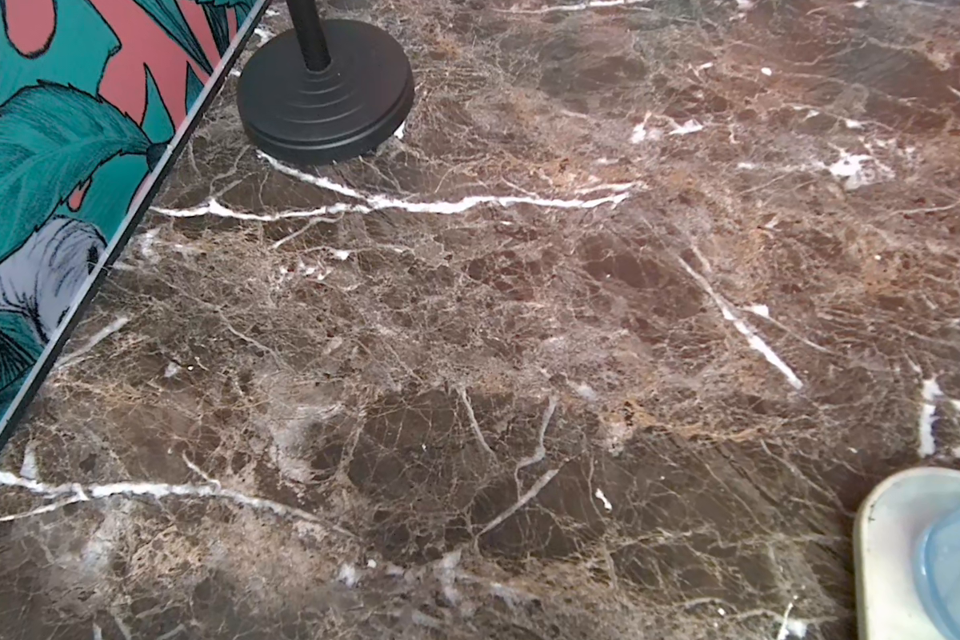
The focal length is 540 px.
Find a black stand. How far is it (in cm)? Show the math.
Position in the image: (326, 83)
Endpoints: (270, 41), (411, 70)
Apparent size = √((411 − 270)² + (70 − 41)²) = 144 px
Real size ≈ 9.6 cm
Distance from the camera = focal length × real size ÷ apparent size = 540 × 9.6 ÷ 144 = 36.0 cm
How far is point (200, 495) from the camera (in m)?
0.250
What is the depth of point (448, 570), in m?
0.230
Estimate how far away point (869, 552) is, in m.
0.215
